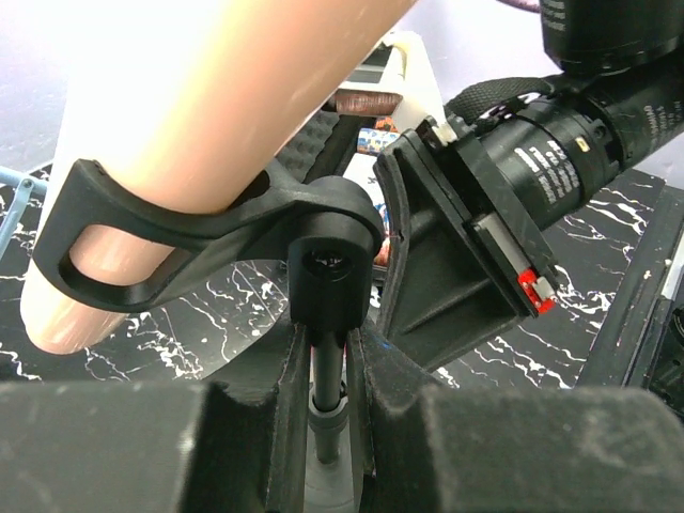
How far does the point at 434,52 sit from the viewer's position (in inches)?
26.59

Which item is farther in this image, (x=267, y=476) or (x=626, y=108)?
(x=626, y=108)

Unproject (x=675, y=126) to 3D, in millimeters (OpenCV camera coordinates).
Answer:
(159, -62, 193)

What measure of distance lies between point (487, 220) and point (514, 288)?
3.2cm

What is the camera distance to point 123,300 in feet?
0.29

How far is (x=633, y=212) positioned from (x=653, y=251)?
67mm

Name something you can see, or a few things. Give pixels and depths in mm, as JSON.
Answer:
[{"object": "clip", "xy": [203, 219], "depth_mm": 76}]

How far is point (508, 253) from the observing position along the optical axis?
0.594 ft

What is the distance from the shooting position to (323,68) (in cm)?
6.4

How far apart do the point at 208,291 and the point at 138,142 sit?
0.39m

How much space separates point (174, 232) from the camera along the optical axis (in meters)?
0.07

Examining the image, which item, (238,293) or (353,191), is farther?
(238,293)

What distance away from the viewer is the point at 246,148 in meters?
0.07

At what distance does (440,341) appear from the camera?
20.0 cm

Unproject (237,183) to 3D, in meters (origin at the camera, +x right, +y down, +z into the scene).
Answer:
(-0.017, -0.014, 0.076)

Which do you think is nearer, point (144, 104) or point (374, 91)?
point (144, 104)

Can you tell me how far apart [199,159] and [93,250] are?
32 millimetres

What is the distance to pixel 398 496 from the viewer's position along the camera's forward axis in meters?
0.05
